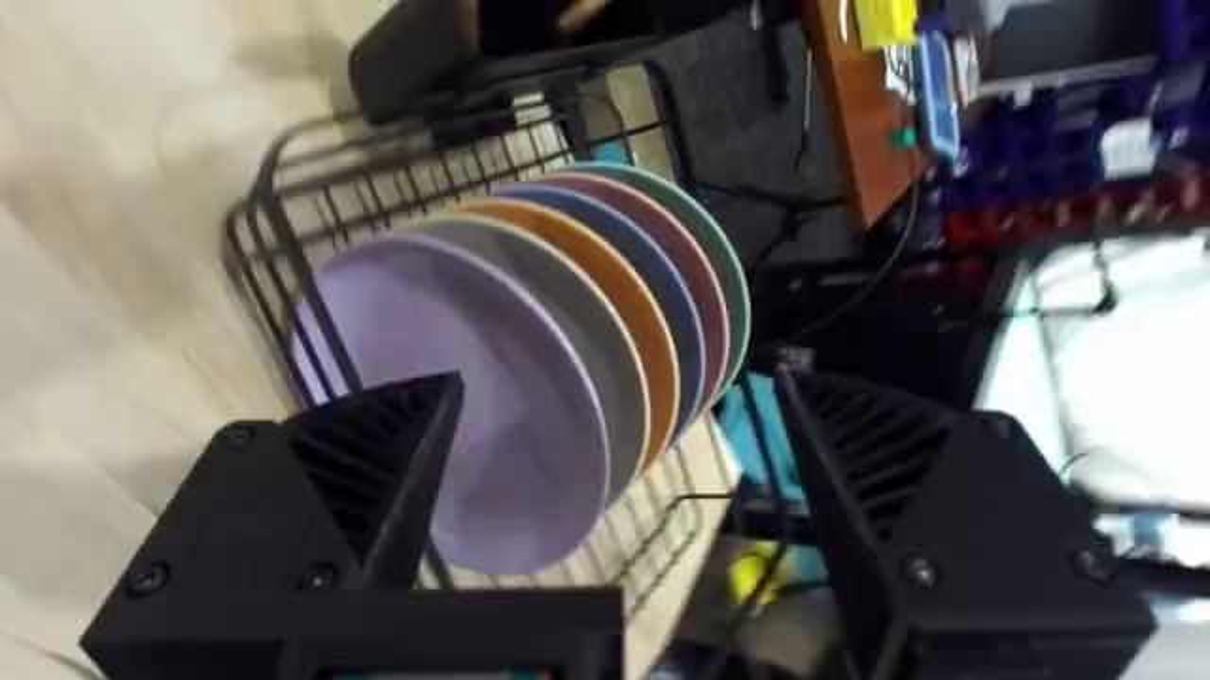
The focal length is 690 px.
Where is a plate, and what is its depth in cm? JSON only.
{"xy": [435, 314], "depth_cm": 29.7}
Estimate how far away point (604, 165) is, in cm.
38.3
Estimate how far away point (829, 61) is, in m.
1.363
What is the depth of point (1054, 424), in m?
2.707
